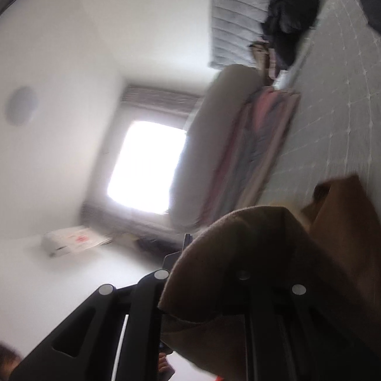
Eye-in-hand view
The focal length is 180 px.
From the viewpoint of this photo, point (x=112, y=239) is 2.61 meters away.
From the viewpoint of this photo, point (x=152, y=299) is 0.07 meters away.
From the viewpoint of this photo, point (x=144, y=149) is 2.71 meters away.
From the viewpoint of this photo, point (x=274, y=136) is 0.63 meters away.
From the viewpoint of this photo, point (x=182, y=96) is 2.62 meters away.
From the viewpoint of this photo, point (x=81, y=213) is 2.68 meters away.
Point (x=212, y=91) lies at roughly 0.66 meters from the camera.
